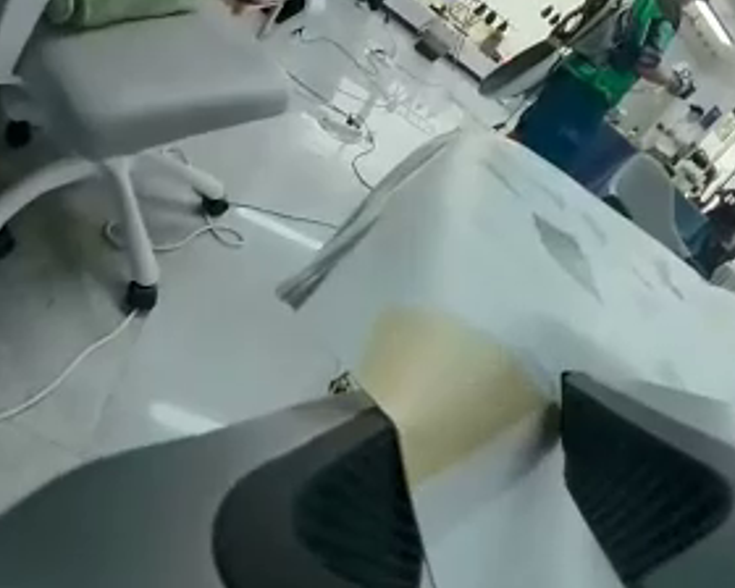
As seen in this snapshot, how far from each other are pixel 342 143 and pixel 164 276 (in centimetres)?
105.4

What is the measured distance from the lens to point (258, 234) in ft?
3.736

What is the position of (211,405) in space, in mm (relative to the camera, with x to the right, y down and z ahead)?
(-306, 219, 819)

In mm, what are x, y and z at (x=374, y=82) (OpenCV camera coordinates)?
(-24, -1371, 2431)

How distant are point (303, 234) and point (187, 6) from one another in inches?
27.53

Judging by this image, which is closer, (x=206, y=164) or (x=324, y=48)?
(x=206, y=164)

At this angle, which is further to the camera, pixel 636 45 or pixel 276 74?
pixel 636 45

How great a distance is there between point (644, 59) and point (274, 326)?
165.4 cm

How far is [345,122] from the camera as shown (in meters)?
1.855

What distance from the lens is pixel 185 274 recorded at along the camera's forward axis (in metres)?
0.953

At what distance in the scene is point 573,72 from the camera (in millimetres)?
1363

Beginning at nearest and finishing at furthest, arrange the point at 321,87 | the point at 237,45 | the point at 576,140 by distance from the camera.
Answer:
1. the point at 237,45
2. the point at 576,140
3. the point at 321,87

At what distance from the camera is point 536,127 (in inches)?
61.55

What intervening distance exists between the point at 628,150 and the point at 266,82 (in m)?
1.728

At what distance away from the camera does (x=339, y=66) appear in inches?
90.68

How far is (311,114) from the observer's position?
5.668ft

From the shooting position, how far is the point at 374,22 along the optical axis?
3.591 meters
